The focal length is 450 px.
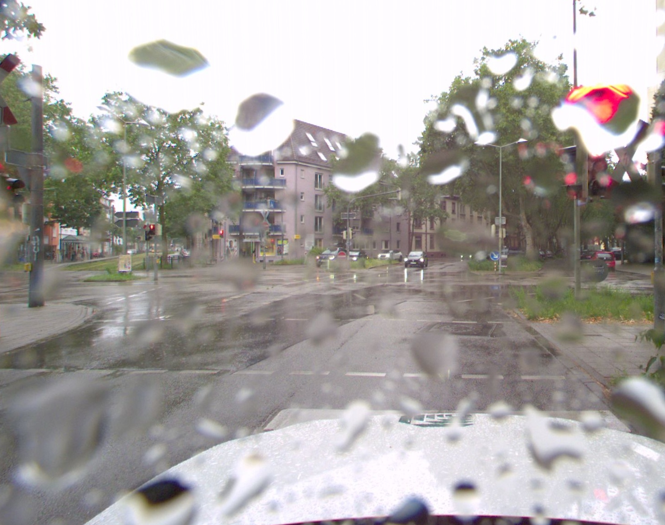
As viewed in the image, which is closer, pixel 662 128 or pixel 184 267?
pixel 662 128

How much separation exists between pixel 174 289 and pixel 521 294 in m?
12.7

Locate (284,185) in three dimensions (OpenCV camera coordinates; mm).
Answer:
(-5212, -9136, 55593)

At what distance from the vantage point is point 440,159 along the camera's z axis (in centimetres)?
3580

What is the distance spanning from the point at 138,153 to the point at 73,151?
263 inches

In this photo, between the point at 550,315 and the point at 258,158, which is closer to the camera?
the point at 550,315

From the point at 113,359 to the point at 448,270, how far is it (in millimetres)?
28158

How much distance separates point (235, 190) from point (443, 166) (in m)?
18.4

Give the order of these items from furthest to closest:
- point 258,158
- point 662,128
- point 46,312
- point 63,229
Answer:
1. point 258,158
2. point 46,312
3. point 63,229
4. point 662,128

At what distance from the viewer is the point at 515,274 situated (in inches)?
1010

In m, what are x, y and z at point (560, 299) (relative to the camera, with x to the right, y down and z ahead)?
(5.10, 0.85, 9.18)

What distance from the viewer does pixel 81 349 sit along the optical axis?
25.4ft

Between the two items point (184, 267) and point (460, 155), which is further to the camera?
point (184, 267)

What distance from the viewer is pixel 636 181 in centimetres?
610

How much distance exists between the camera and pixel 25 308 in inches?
568

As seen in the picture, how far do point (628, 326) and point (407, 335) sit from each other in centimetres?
426

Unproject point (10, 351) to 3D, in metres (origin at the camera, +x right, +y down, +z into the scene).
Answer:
(-4.82, 1.33, 8.25)

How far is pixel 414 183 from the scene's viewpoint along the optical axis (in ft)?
203

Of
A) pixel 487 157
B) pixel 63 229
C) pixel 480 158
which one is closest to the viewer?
pixel 63 229

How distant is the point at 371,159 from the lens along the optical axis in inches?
2237

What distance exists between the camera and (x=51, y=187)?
31.8 ft

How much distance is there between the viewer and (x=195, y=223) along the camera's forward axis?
63938 millimetres

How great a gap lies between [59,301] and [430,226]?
66000 mm
